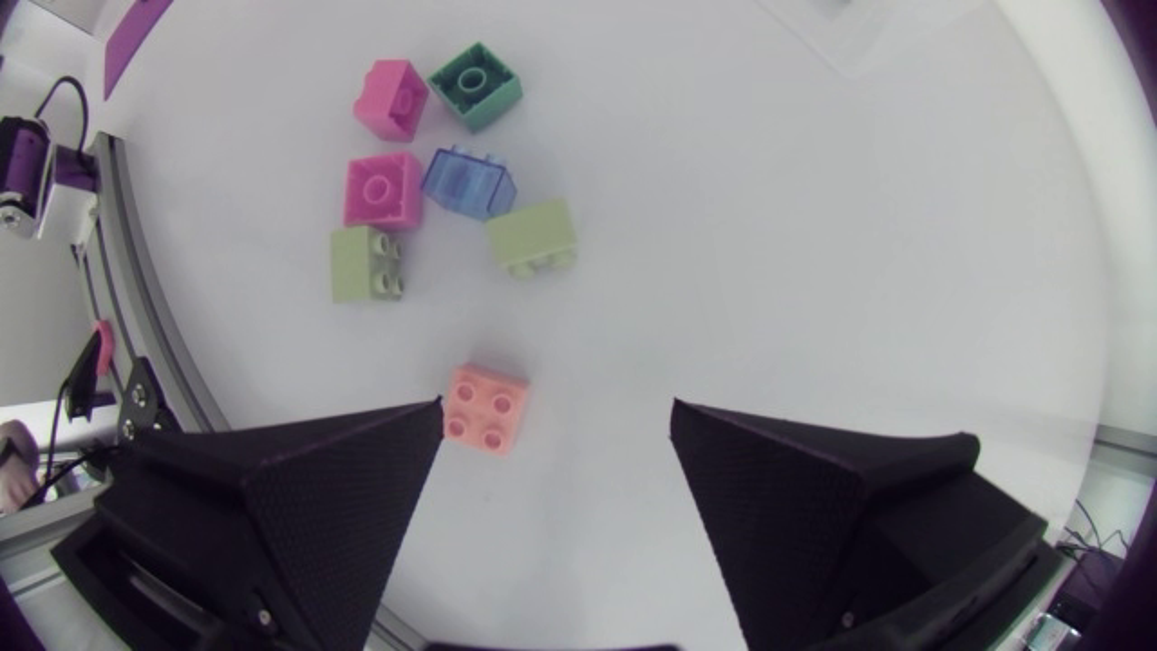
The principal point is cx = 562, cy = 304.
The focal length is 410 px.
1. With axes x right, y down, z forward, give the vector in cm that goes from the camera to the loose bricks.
[-3.7, -4.9, 15.4]
